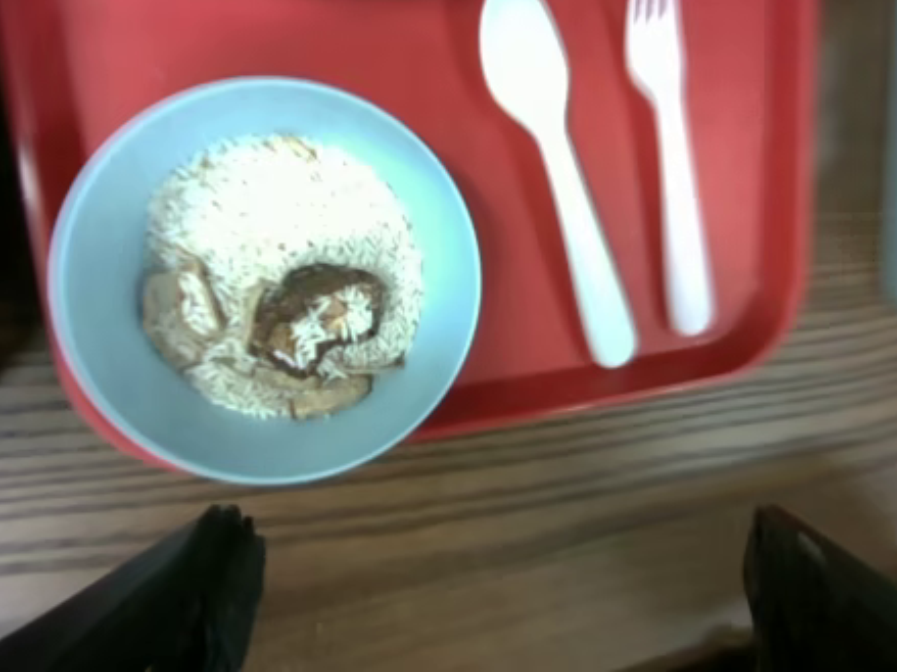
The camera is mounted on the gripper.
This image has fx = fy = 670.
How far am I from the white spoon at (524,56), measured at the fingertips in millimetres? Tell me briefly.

196 millimetres from the fingertips.

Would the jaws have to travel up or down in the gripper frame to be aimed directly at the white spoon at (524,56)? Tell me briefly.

You'd move up.

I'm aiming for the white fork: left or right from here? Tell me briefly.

From what I can see, right.

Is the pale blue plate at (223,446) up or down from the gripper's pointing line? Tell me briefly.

The gripper should go down.

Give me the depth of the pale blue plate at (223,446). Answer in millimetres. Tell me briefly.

Approximately 208 millimetres.

